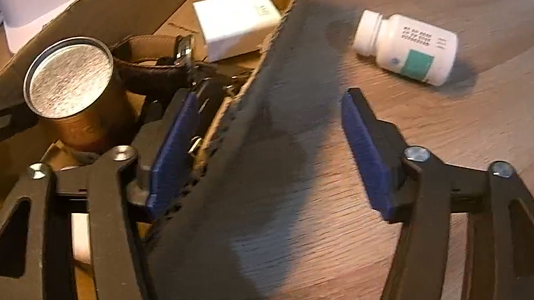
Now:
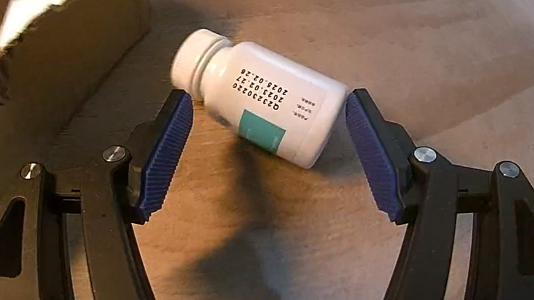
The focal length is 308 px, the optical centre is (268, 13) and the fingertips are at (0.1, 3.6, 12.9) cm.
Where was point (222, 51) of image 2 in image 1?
[385, 21]
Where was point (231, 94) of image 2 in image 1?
[400, 42]
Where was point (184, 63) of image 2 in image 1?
[363, 32]
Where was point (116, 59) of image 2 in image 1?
[292, 44]
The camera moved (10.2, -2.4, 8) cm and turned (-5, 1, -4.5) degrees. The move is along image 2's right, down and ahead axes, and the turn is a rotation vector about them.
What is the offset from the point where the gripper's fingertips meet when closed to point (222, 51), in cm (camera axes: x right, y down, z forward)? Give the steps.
Match in image 1: (385, 21)
Lens distortion: small
Without the rotation = (385, 21) rotated by (5, -1, 4.5) degrees = (379, 3)
Parallax in x = 379 − 222 = 157 px
Pixels from centre = 379 − 268 = 111 px
Depth = (focal length × move right − pixels from centre × move ahead) / parallax = (308 × 10.2 − 111 × 8) / 157 = (3141.6 − 888) / 157 = 2253.6 / 157 = 14.4 cm
Right of the camera = (x − centre x) × depth / focal length = (222 − 268) × 14.4 / 308 = -2.2 cm
Down from the camera = (y − centre y) × depth / focal length = (51 − 13) × 14.4 / 308 = 1.8 cm
Offset = (right, down, depth) − fingertips = (-2.2, 1.8, 14.4) − (0.1, 3.6, 12.9) = (-2.3, -1.8, 1.5) cm
Would closing now pinch that exact spot? no
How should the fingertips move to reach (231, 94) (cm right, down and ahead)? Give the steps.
Match in image 1: (400, 42)
Lens distortion: too large to triangulate
Depth ≈ 12.2 cm
Right of the camera = (x − centre x) × depth / focal length = (231 − 268) × 12.2 / 308 = -1.5 cm
Down from the camera = (y − centre y) × depth / focal length = (94 − 13) × 12.2 / 308 = 3.2 cm
Offset = (right, down, depth) − fingertips = (-1.5, 3.2, 12.2) − (0.1, 3.6, 12.9) = (-1.6, -0.4, -0.7) cm
Would closing now pinch that exact spot? yes
